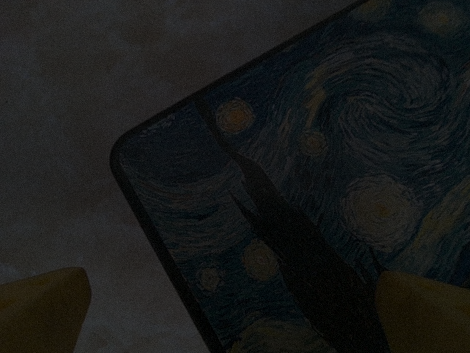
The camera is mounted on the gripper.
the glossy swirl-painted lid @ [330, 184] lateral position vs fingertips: 4.2cm to the right
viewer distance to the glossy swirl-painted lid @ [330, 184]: 12.2cm
